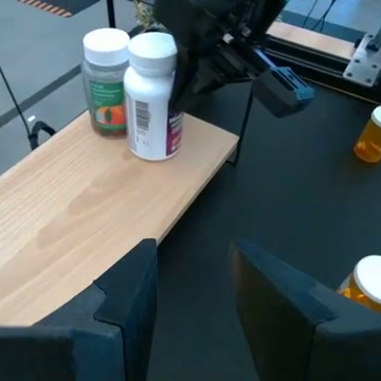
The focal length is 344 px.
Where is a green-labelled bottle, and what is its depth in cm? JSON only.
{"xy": [104, 90], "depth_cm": 37.6}
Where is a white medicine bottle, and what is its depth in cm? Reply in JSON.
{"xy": [152, 101], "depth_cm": 35.2}
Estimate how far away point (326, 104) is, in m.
0.57
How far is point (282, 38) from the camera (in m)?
0.68
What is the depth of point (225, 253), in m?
0.39
